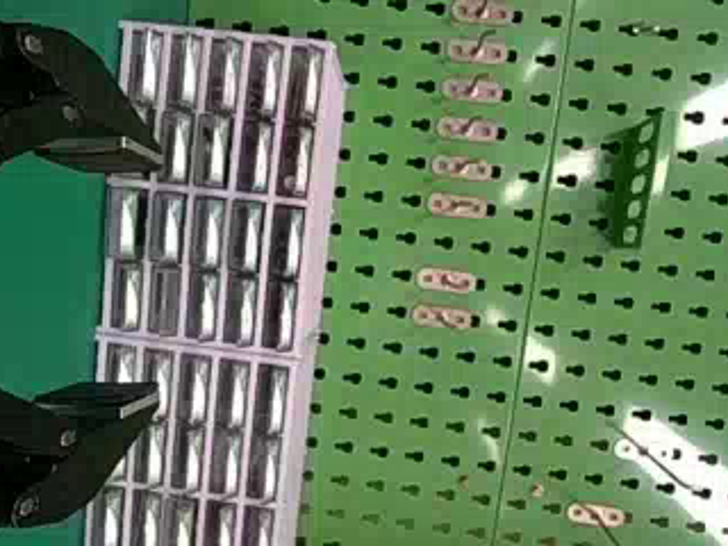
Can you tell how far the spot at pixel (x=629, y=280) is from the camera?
71.0 centimeters.
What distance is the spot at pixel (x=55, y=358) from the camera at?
50.9 centimeters.
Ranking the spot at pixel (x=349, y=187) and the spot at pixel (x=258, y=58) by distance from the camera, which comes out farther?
The spot at pixel (x=349, y=187).
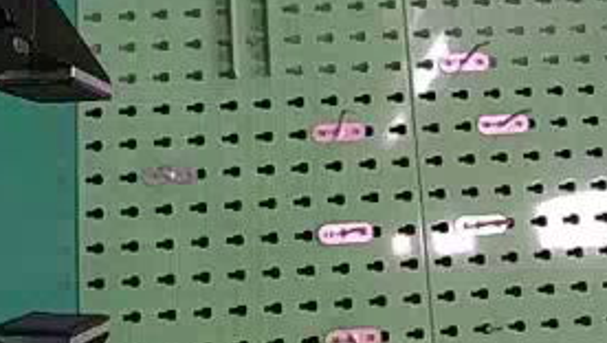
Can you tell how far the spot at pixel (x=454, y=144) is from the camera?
78.3 centimeters.
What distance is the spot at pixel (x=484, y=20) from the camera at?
82.0 centimeters.
